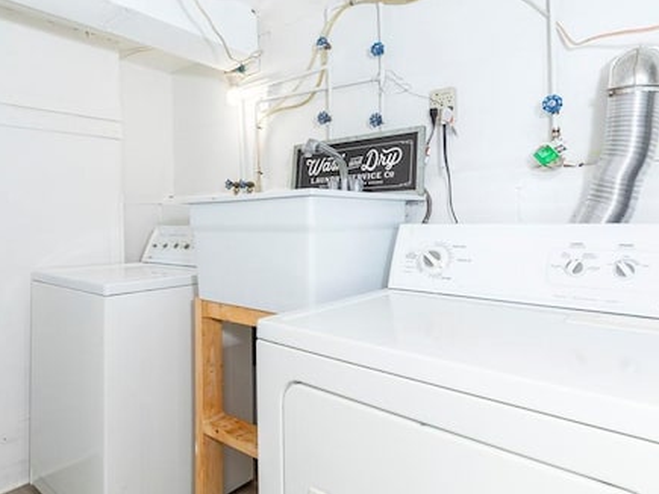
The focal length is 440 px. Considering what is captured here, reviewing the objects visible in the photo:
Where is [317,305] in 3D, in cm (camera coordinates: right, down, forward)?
(-4, 15, 113)

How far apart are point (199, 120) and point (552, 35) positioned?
1.81 m

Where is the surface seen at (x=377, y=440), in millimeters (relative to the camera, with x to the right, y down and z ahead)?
(76, 319, 766)

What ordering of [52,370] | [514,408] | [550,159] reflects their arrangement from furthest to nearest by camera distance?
[52,370] → [550,159] → [514,408]

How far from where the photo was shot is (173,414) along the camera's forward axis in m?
1.65

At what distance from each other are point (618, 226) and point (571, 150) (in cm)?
36

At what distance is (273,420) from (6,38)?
2.02m

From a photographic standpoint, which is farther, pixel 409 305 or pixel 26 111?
pixel 26 111

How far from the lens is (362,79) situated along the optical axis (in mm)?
1789

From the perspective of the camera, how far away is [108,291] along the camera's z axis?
56.3 inches

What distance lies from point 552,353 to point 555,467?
18 cm

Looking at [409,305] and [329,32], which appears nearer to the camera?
[409,305]

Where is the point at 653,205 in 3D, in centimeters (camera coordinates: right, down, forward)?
(87, -12, 129)

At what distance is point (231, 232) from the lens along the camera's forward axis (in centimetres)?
133

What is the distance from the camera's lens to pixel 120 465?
149cm

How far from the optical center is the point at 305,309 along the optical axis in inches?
41.0

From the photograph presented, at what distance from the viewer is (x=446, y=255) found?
4.28 feet

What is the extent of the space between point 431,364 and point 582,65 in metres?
1.14

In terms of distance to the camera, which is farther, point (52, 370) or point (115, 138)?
point (115, 138)

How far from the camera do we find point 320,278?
118 centimetres

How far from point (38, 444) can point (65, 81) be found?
166 cm

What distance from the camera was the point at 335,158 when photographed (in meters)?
1.61

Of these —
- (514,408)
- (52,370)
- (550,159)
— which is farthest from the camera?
(52,370)
